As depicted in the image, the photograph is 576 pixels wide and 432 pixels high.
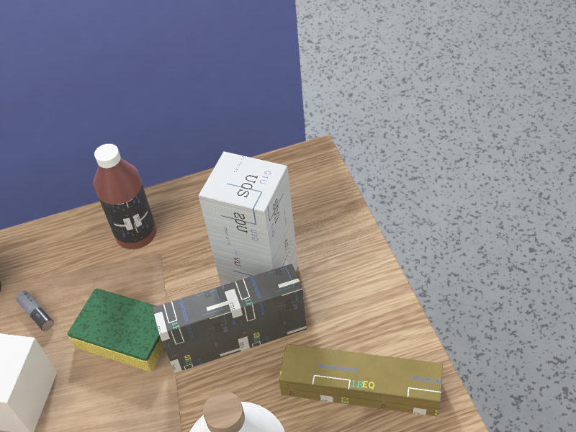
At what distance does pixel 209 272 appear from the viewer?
1.040 m

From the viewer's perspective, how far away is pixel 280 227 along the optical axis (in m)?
0.912

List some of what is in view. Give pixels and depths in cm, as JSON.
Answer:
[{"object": "sponge", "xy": [118, 330], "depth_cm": 95.0}]

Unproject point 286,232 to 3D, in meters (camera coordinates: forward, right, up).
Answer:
(0.942, -0.002, -0.021)

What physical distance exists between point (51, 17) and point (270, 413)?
702 millimetres

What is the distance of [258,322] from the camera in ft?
3.022

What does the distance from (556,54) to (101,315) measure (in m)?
1.936

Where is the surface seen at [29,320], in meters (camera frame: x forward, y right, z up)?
(1.009, -0.342, -0.139)

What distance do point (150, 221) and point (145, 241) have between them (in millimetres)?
31

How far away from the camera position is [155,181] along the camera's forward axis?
54.57 inches

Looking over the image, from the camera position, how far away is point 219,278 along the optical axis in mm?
989

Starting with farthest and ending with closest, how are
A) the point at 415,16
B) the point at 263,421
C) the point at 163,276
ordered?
the point at 415,16, the point at 163,276, the point at 263,421

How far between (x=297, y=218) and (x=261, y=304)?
0.224 metres

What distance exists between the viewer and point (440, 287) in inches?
75.04

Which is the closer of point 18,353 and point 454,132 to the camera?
point 18,353

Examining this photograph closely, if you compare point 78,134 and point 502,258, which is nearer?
point 78,134

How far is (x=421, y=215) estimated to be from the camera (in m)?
2.055

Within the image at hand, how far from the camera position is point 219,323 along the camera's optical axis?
895 millimetres
